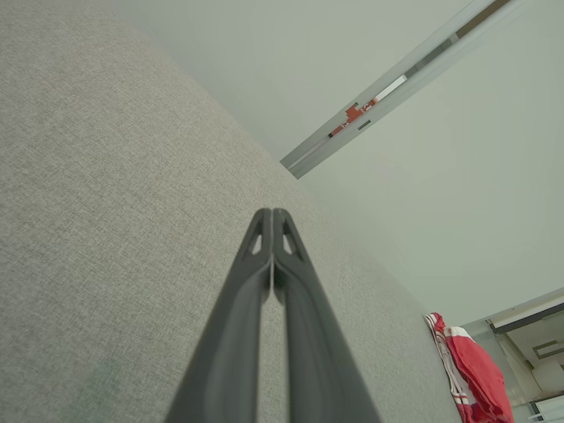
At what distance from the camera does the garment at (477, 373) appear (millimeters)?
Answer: 518 mm.
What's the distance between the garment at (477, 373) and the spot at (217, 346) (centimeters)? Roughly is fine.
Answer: 64 cm
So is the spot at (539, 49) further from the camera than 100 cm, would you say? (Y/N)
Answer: N
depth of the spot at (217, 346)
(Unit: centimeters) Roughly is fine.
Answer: About 6 cm.
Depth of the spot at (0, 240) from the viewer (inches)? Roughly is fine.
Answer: 5 in.
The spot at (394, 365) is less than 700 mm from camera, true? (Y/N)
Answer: Y
